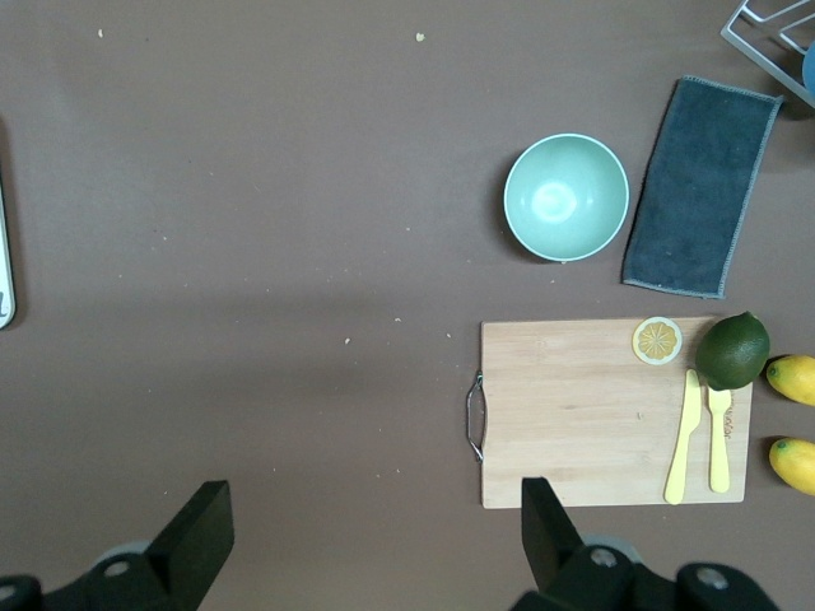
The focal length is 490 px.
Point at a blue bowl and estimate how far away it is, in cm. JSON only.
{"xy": [567, 183], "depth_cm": 55.5}
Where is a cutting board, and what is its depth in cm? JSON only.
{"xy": [581, 416], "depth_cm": 59.6}
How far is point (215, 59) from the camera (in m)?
0.55
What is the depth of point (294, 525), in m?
0.63
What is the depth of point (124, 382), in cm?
60.2
